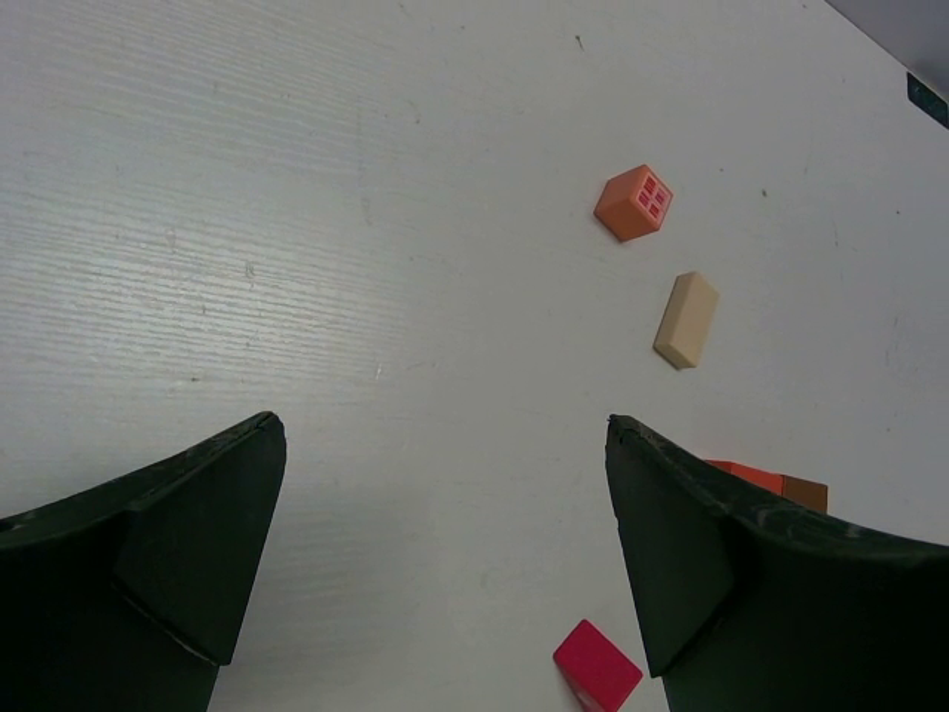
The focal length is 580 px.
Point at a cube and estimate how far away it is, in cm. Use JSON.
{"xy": [633, 203], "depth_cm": 34.1}
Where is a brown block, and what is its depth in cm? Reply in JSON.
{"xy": [690, 310], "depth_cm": 38.3}
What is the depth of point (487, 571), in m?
0.303
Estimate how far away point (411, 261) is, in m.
0.293
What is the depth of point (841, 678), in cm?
6.1
